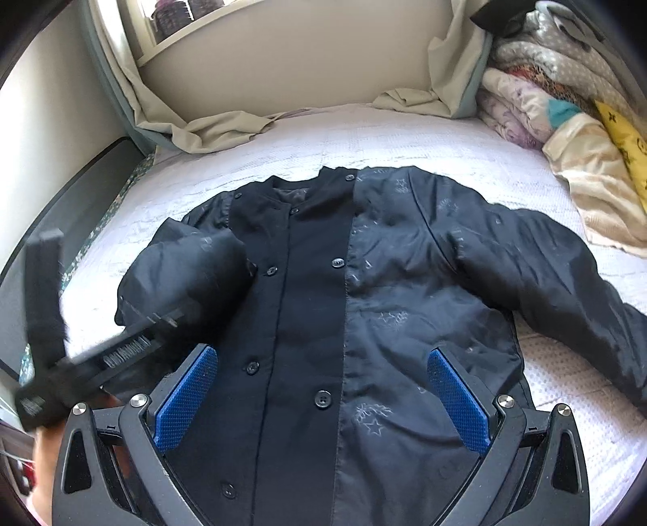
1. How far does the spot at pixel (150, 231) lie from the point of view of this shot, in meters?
~0.493m
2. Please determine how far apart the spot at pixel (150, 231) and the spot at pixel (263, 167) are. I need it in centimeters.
~31.1cm
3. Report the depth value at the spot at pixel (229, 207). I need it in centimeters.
~38.7cm
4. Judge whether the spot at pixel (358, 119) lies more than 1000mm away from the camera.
No
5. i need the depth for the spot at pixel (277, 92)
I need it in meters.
~0.706m
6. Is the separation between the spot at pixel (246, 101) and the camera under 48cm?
No
